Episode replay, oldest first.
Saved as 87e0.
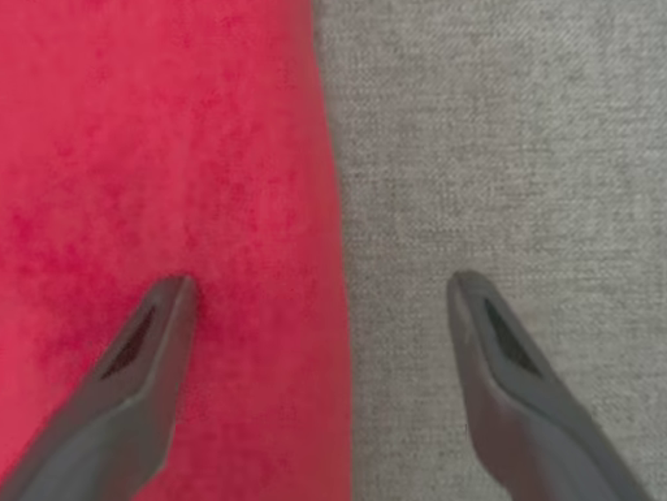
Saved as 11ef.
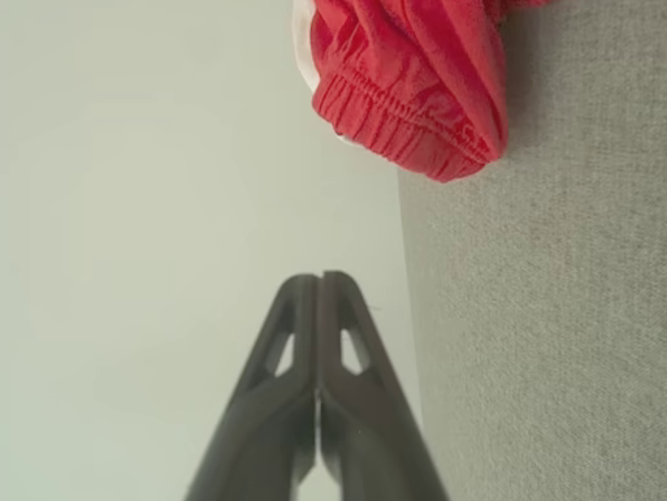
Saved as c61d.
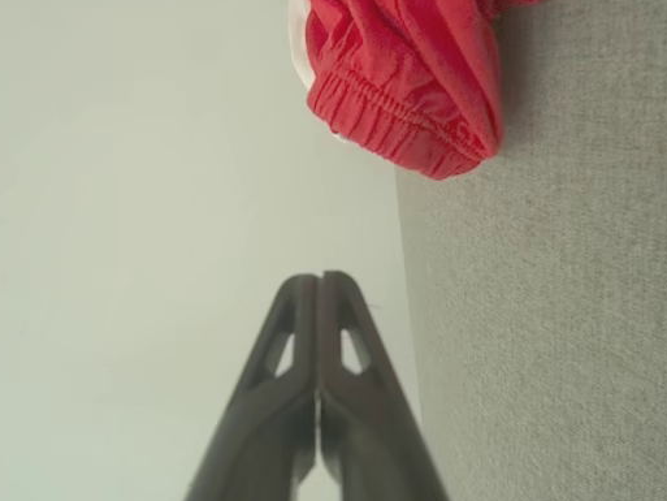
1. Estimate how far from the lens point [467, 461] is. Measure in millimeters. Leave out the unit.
289
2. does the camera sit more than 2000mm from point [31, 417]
nope
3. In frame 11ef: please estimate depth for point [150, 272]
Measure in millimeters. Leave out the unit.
659
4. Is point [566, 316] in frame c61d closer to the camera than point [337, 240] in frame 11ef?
yep
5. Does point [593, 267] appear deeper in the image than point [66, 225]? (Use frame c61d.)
nope
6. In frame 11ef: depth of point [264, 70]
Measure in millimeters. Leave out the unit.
622
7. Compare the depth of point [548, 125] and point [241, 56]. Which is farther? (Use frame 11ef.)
point [241, 56]
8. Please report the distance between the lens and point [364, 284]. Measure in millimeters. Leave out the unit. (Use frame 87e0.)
121
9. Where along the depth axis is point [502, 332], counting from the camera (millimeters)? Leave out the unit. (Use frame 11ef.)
240
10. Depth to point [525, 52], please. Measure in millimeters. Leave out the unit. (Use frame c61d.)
198
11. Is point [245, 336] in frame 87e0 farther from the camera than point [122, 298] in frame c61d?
nope
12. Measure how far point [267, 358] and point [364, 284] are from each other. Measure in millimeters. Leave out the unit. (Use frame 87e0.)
24
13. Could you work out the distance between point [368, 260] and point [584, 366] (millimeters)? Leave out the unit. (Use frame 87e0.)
45
